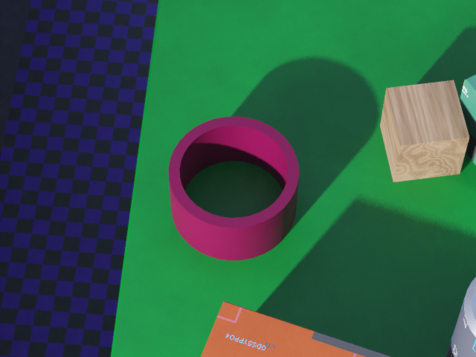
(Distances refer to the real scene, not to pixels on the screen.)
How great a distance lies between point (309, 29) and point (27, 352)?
982 mm

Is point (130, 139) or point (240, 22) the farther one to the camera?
point (130, 139)

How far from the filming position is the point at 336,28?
110.6 cm

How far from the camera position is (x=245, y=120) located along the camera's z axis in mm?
1003

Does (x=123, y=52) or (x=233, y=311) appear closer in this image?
(x=233, y=311)

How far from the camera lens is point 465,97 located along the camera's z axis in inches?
39.54

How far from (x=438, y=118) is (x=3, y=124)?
1226 mm

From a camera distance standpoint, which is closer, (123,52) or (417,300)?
(417,300)

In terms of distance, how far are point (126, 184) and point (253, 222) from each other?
114.5 cm

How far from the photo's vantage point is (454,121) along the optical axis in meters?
1.001

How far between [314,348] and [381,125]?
0.230 m

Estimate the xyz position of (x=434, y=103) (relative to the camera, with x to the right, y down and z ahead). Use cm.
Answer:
(14.2, -5.4, 100.9)

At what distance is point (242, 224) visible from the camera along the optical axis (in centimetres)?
95.9

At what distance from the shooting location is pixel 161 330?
970 mm

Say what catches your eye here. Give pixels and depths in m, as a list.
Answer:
- cube [424,131]: 0.996 m

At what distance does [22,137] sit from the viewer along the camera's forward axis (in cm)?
213.3

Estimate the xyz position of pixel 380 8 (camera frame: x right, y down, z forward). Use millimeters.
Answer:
(114, -136, 1117)

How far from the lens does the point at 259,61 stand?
1089 mm
